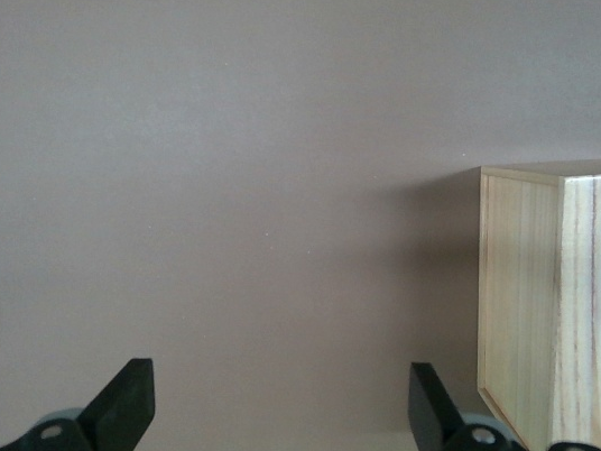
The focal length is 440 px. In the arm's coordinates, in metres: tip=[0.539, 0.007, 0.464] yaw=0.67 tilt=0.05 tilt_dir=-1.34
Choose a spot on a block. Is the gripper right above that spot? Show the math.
Block: at (571, 286)
Going straight down, the gripper lands at: (309, 224)
Error right in the picture ≈ 0.261 m
Error up in the picture ≈ -0.037 m
Picture right, in the arm's axes = (cos(yaw), sin(yaw)) = (cos(0.67), sin(0.67)) = (0.784, 0.621)
Picture up, in the arm's axes = (-sin(yaw), cos(yaw)) = (-0.621, 0.784)
Move = error right · picture right + error up · picture up = 0.261 · (0.784, 0.621) + (-0.037) · (-0.621, 0.784) = (0.228, 0.133) m
Target = tip + move = (0.539, 0.007) + (0.228, 0.133) = (0.767, 0.140) m
Length of the move = √(0.228² + 0.133²) = 0.264 m
Lined up (within 0.02 m)? 0.264 ≥ 0.02, so no
